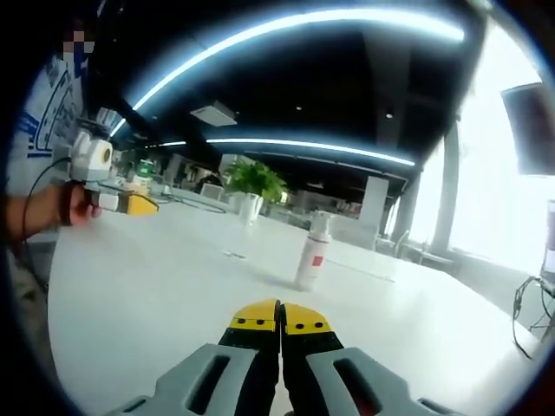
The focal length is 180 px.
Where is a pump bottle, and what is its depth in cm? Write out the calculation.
Position in the image: (312, 250)
Edge pixels: (304, 247), (325, 254)
Size in the image = √((325 - 304)² + (254 - 247)²) = 22 px
Actual size ≈ 3.3 cm
Depth = focal length · actual size / size in the image = 180 · 3.3 / 22 = 27.0 cm
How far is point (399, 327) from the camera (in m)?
0.183
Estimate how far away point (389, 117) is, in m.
2.342
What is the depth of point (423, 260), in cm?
120.7
